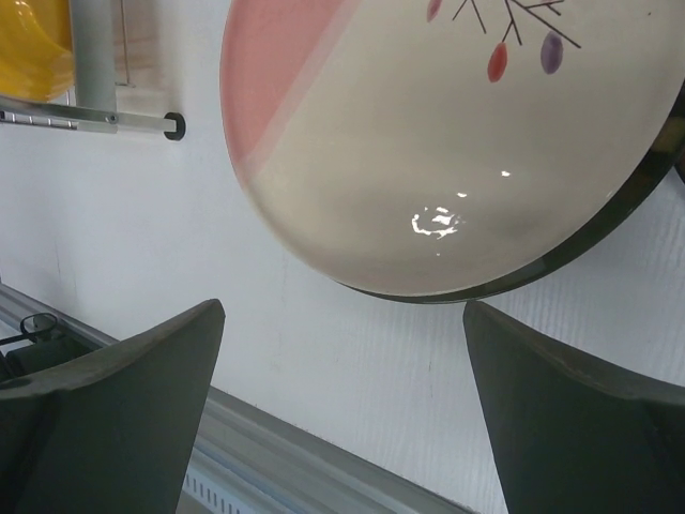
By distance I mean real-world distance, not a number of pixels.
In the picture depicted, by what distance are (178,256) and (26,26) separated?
0.649 ft

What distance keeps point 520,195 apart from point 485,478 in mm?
183

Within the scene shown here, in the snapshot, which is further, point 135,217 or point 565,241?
point 135,217

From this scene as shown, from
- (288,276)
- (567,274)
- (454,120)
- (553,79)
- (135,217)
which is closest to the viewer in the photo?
(553,79)

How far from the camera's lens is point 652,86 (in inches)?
5.49

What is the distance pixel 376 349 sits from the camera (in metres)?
0.283

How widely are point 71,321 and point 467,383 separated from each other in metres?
0.525

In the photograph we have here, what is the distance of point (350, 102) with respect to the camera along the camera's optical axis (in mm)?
201

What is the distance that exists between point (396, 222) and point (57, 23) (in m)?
0.275

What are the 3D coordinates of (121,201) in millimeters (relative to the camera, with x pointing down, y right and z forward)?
(-63, -231, 430)

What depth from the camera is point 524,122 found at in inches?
6.40

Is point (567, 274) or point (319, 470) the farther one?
point (319, 470)

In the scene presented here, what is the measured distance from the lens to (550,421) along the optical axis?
8.7 cm

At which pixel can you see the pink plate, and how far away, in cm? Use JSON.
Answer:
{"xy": [428, 161], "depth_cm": 18.5}

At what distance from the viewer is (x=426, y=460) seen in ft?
0.907

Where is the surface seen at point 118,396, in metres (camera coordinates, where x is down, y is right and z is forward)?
(0.027, -0.045, 0.083)

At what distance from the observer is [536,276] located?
16.6cm

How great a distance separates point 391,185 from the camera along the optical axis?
19.5 centimetres
